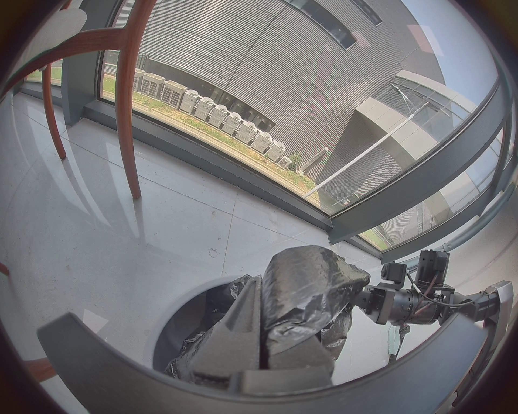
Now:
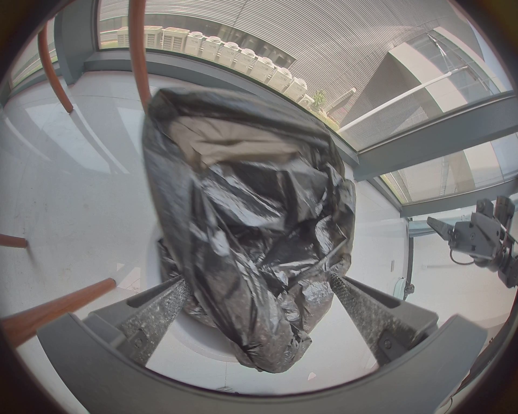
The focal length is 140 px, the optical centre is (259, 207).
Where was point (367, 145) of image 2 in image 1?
[339, 209]
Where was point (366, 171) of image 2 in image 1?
[341, 234]
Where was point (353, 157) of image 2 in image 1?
[327, 222]
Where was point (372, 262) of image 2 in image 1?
[357, 318]
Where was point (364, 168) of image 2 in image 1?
[338, 231]
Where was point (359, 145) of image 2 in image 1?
[331, 209]
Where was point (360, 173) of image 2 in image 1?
[335, 236]
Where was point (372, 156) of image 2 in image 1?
[345, 219]
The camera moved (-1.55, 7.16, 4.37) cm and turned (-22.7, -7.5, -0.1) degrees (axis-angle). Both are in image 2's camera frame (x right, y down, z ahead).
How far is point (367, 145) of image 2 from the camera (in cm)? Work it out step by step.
Match in image 1: (339, 209)
Lens distortion: too large to triangulate
Depth ≈ 64.6 cm
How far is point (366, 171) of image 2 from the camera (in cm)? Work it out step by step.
Match in image 1: (341, 234)
Lens distortion: too large to triangulate
Depth ≈ 66.6 cm
